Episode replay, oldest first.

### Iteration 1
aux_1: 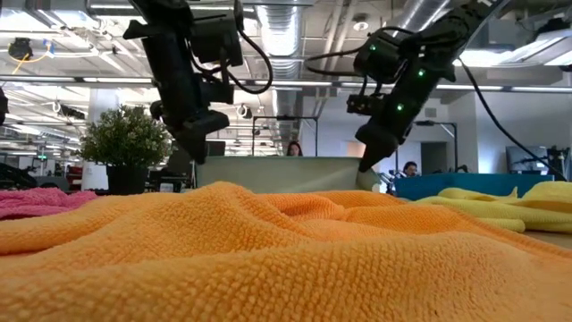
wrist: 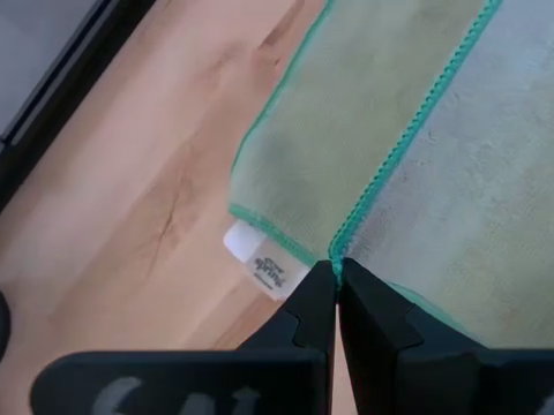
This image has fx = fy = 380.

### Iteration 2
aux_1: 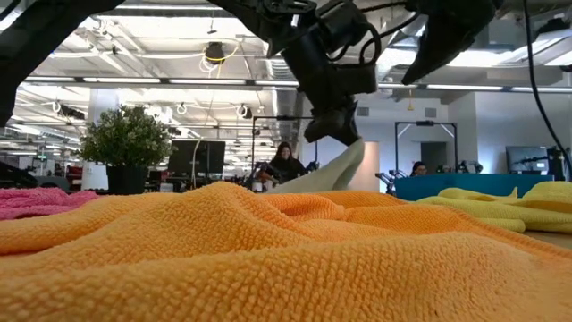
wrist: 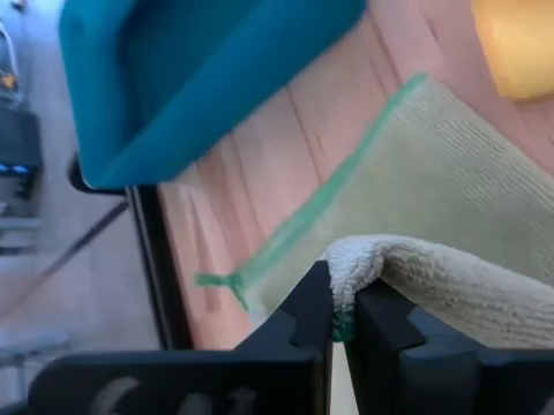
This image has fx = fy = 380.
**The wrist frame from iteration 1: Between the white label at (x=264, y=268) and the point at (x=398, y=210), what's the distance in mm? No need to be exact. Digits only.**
76

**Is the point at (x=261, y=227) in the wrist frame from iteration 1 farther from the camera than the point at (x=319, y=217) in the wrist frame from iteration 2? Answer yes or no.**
No

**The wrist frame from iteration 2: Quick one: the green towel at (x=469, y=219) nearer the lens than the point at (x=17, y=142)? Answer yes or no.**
Yes

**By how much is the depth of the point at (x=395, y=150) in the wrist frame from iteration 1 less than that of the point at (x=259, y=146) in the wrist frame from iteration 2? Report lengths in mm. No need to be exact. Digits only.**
94

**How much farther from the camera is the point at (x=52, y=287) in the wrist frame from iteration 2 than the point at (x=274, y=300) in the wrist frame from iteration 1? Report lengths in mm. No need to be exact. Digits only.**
2568

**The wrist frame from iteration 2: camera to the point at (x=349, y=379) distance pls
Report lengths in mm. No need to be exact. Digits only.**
221

